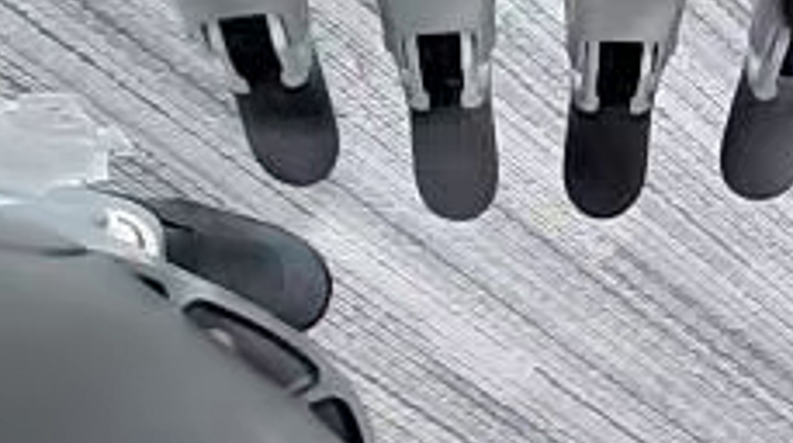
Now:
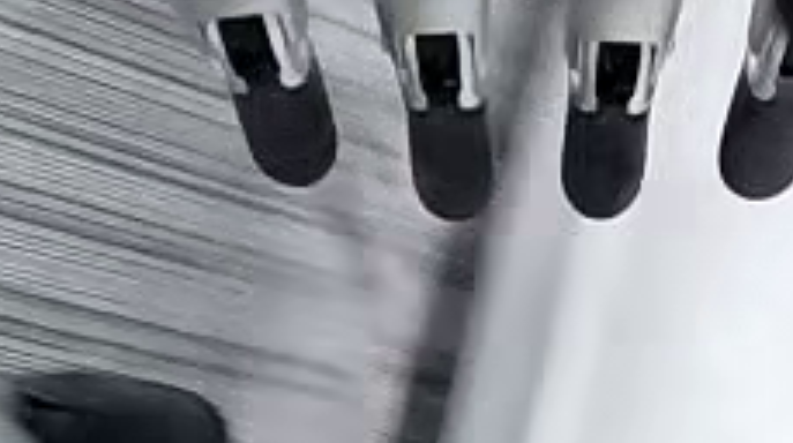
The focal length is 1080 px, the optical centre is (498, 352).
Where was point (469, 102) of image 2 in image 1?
on the gripper
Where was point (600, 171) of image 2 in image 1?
on the gripper
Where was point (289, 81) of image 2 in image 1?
on the gripper
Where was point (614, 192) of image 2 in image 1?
on the gripper
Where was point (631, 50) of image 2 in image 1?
on the gripper
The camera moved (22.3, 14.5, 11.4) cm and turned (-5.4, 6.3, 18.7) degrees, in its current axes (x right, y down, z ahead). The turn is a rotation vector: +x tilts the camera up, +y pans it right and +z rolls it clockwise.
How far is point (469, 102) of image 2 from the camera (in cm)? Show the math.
Match in image 1: it moves with the camera, so can't triangulate
Estimated depth ≈ 17.7 cm
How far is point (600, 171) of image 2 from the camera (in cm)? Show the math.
Match in image 1: it moves with the camera, so can't triangulate
Estimated depth ≈ 18.7 cm
